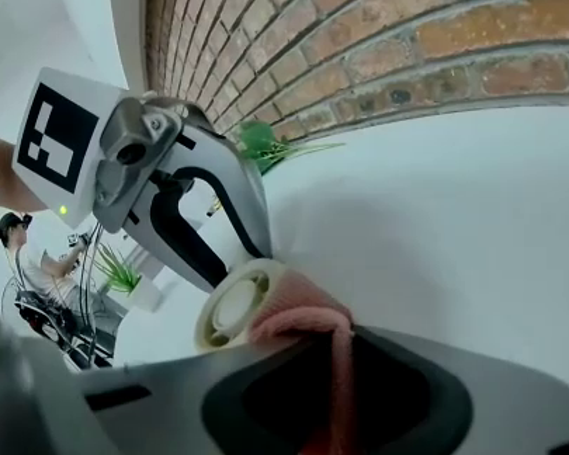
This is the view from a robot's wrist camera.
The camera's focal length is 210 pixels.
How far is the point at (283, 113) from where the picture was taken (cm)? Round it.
47 cm
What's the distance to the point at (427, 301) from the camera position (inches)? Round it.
4 in
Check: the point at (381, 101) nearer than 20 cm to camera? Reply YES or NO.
NO
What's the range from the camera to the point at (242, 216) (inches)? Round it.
6 in
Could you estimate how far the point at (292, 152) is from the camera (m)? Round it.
0.46 m
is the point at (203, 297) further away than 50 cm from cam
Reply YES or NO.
NO
